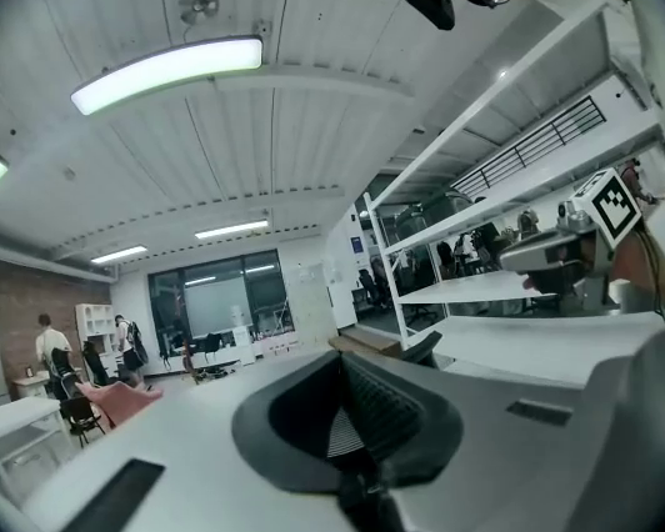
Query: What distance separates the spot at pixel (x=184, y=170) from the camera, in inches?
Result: About 67.0in.
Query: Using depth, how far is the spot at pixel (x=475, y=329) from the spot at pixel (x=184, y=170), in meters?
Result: Somewhere around 3.293m.
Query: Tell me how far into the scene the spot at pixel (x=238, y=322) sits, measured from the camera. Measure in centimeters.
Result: Depth: 397.9cm.
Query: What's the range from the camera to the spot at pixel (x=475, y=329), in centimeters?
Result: About 124.4cm.
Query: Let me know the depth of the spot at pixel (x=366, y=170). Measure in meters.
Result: It's about 2.464m away.
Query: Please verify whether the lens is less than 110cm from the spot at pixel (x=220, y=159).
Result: no
